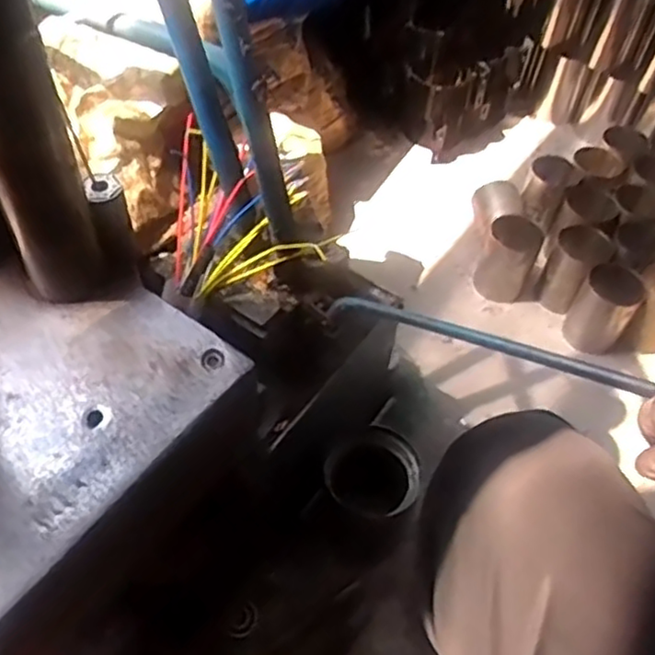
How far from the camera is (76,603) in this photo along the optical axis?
76.4cm

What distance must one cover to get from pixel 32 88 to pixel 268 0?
75.9 centimetres

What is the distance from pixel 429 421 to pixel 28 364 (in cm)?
63.1

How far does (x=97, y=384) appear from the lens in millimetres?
548

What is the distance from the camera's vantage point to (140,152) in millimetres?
761

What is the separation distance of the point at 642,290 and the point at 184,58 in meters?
0.807

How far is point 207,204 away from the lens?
71.6 centimetres

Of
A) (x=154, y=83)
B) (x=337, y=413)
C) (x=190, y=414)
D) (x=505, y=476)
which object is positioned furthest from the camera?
(x=337, y=413)

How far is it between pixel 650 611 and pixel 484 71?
1214 millimetres

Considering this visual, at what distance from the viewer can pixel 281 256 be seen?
71.7 cm

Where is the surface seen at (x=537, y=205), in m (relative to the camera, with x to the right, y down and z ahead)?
(0.394, -0.229, 1.281)

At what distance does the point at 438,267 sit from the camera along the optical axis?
1.215m

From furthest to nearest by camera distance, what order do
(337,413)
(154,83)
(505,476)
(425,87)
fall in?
(425,87) > (337,413) > (154,83) > (505,476)

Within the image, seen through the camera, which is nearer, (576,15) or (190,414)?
(190,414)

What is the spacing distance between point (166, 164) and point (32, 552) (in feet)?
1.548

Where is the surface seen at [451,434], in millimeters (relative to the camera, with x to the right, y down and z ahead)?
(187, 162, 1031)

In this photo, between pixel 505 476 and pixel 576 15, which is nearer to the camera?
pixel 505 476

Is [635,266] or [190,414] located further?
[635,266]

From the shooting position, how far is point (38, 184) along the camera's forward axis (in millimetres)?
507

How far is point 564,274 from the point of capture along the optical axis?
45.48 inches

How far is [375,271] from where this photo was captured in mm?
1256

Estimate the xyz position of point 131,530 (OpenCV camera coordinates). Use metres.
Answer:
(-0.234, 0.242, 0.815)

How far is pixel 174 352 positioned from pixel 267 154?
0.701 feet
